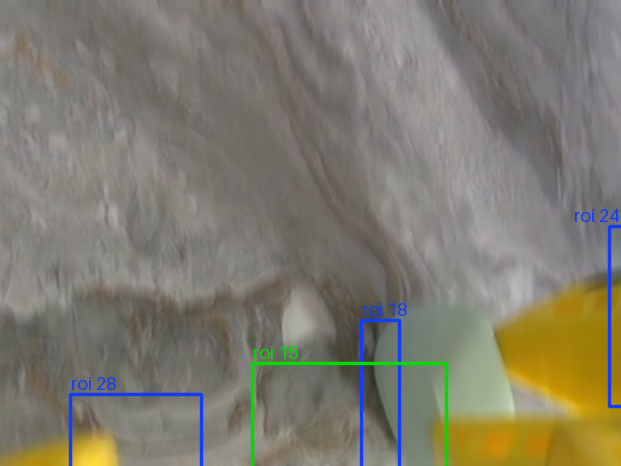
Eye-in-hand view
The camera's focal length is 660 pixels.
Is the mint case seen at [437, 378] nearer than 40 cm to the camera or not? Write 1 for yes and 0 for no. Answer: 1
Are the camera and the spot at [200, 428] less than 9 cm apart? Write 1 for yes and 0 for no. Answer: 0
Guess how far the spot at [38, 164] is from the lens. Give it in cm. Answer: Approximately 13.6 cm.
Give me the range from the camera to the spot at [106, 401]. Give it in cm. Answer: Approximately 14.1 cm.
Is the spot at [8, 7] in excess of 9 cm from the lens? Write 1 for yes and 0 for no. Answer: 1
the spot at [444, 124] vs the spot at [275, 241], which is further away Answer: The spot at [444, 124].
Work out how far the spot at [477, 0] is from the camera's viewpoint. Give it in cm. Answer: Approximately 28.7 cm.
